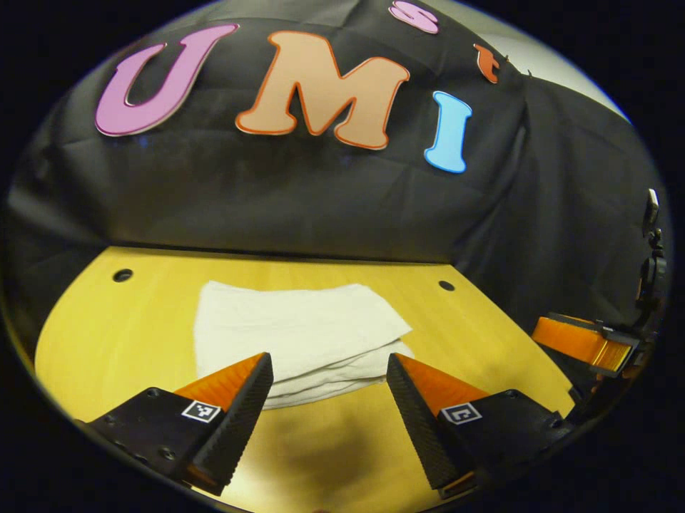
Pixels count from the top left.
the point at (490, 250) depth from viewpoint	62 cm.
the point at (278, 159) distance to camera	38 cm.
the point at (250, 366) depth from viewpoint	11 cm.
